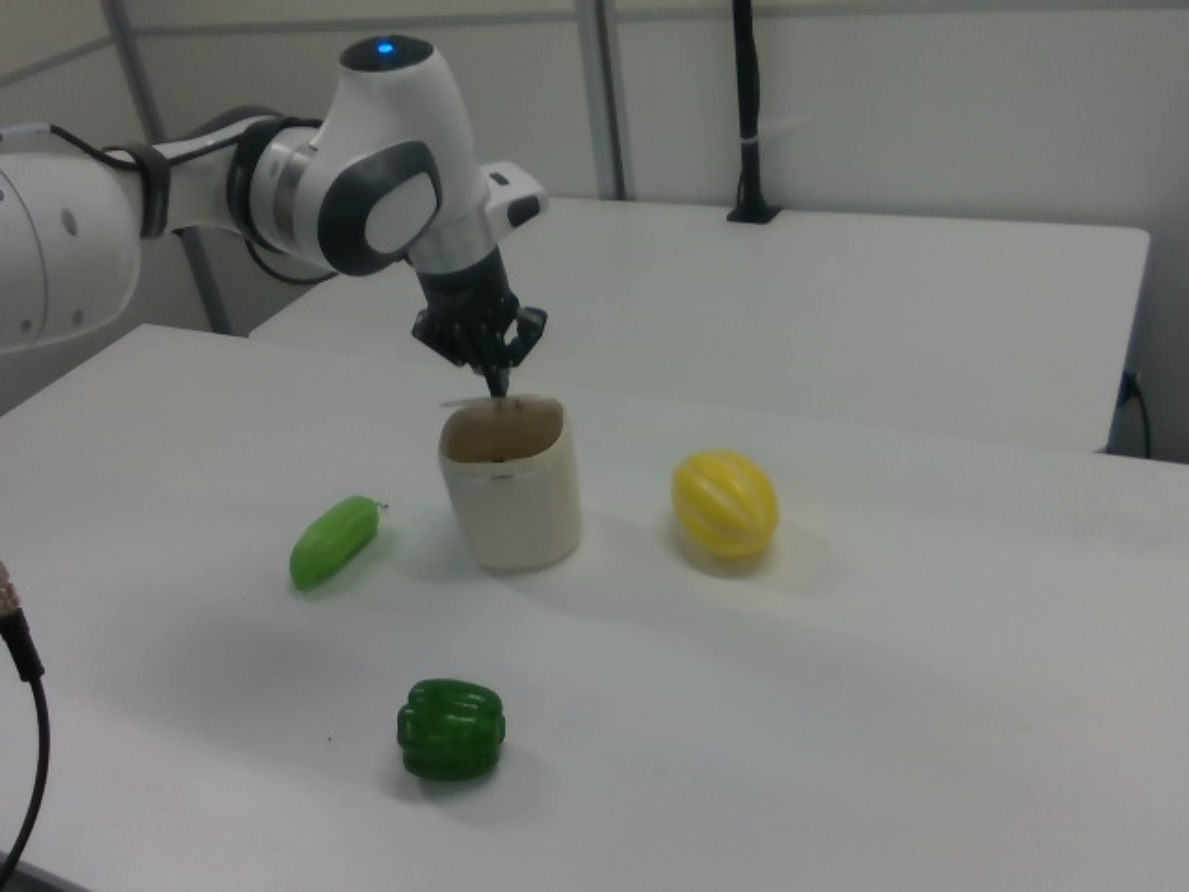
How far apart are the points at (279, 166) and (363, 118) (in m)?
0.07
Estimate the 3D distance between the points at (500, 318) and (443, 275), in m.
0.08
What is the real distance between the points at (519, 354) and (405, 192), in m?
0.25
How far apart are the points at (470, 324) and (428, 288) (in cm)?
6.7
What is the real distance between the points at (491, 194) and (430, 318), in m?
0.15
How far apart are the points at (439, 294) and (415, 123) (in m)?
0.17
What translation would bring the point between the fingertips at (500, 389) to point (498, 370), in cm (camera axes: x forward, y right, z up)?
-3.0, 0.1, 1.6
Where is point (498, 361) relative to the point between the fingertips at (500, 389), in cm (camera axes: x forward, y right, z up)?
-4.8, 0.2, 2.3
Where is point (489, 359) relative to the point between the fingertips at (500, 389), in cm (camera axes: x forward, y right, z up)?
-4.7, -0.6, 2.5
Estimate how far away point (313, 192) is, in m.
0.79
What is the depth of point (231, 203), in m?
0.84
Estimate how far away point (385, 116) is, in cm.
80.9
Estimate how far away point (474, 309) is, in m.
0.97
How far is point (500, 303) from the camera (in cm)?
99.1
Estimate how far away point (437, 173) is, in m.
0.86
